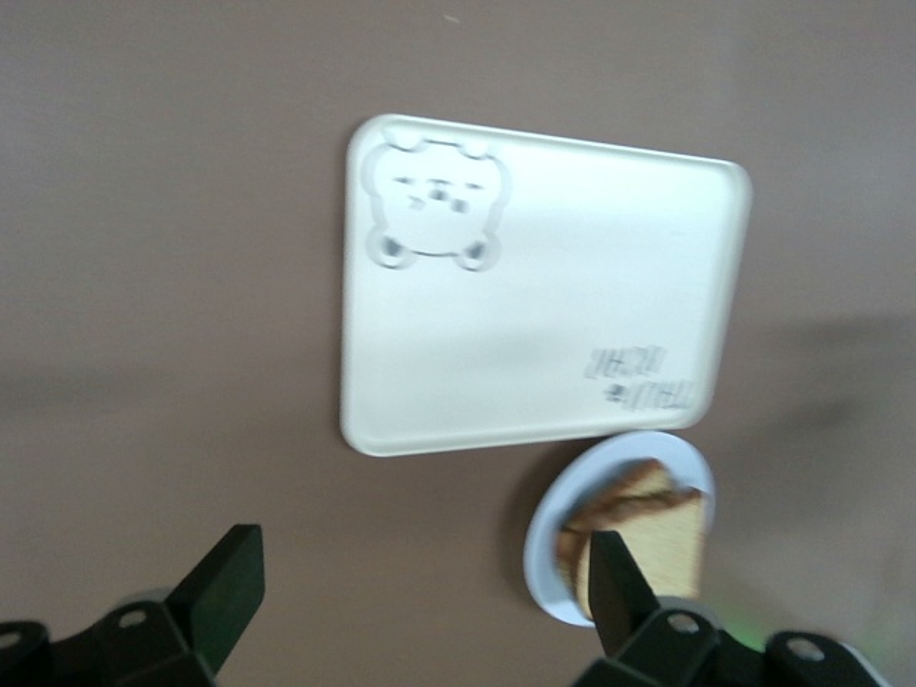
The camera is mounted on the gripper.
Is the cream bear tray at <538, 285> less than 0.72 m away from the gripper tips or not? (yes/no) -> Yes.
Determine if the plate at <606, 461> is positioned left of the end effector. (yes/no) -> No.
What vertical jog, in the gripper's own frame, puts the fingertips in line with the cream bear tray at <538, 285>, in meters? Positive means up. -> 0.090
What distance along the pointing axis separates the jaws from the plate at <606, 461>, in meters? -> 0.363
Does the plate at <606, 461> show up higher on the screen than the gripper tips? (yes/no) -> Yes.
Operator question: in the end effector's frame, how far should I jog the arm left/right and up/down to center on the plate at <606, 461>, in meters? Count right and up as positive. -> 0.147, -0.077
